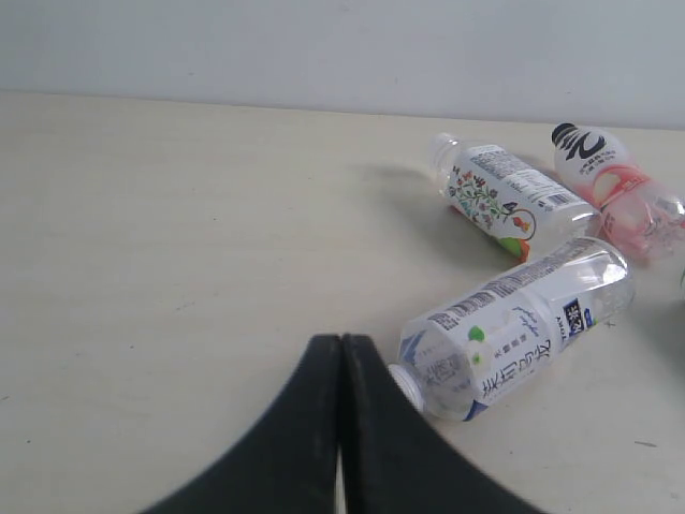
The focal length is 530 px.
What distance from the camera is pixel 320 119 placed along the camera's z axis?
0.648 m

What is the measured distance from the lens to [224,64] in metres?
0.621

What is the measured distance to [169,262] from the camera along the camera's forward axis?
15.88 inches

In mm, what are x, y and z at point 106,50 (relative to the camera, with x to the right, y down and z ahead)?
(-265, -232, 589)

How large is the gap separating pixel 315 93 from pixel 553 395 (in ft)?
1.515

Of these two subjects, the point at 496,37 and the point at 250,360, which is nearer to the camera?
the point at 250,360

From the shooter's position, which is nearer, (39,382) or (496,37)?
(39,382)

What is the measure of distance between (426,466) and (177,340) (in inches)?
11.81

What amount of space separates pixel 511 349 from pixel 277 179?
0.979ft

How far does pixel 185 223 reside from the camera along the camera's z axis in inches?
17.51

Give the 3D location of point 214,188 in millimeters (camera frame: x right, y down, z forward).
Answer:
(-121, -65, 494)

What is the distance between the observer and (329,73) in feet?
2.121

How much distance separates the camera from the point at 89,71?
0.601m

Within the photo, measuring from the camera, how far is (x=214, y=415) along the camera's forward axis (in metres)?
0.306

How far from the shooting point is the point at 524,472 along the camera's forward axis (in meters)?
0.305

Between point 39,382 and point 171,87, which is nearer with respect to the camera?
point 39,382

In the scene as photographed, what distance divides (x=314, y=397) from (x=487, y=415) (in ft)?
0.890

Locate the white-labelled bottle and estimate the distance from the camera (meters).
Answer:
(514,326), 0.311 meters
